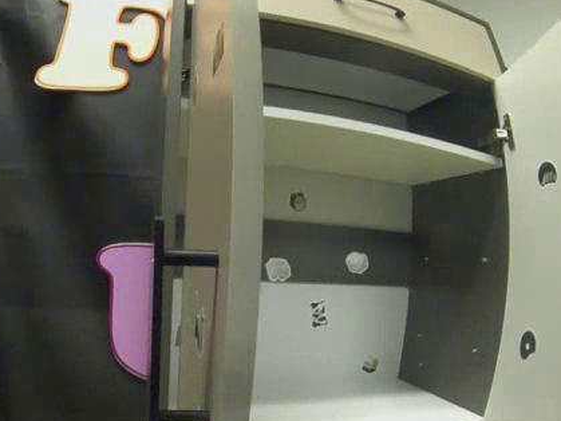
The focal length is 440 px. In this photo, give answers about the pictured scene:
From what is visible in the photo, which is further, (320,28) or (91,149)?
(91,149)

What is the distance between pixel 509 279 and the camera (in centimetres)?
58.0

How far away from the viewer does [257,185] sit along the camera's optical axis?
7.88 inches

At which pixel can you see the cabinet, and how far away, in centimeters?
(372, 18), 56.8 centimeters

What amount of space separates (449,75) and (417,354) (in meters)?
0.569

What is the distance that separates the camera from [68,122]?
731mm

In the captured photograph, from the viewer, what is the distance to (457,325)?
677 millimetres

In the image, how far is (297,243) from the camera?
0.754 meters

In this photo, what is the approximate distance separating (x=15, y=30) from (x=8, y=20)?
1.50 inches

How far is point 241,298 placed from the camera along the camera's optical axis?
188 mm

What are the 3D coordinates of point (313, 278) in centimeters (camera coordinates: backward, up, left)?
(-75.5, -13.4, -6.1)

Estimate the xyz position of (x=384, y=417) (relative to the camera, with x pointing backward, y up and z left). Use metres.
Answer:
(-0.557, -0.331, -0.173)

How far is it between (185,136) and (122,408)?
62.3 cm

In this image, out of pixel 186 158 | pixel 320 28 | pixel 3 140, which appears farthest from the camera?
pixel 3 140

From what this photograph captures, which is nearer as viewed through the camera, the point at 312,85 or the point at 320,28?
the point at 320,28

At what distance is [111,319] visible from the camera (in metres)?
0.716

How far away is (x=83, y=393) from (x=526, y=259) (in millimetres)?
822

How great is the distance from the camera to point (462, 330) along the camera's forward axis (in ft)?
2.168
